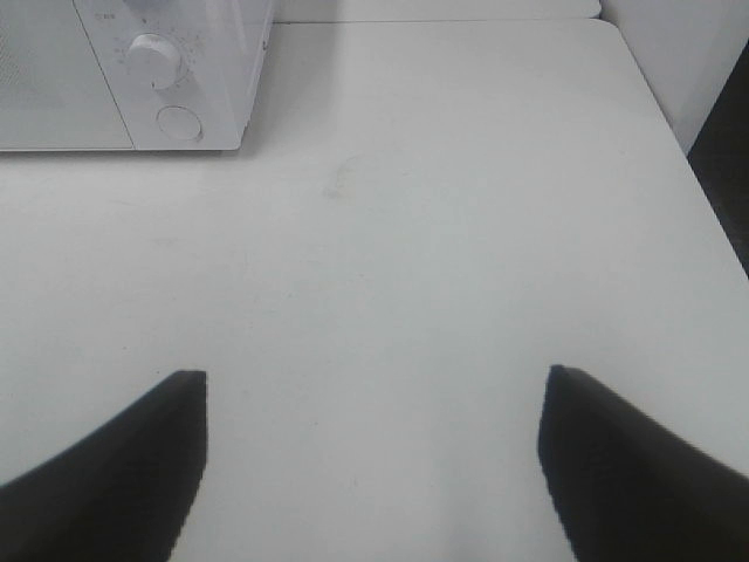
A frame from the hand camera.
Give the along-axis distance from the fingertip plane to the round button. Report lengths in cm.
40.3
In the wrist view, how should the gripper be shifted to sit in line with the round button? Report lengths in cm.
left 15.5, up 0.4
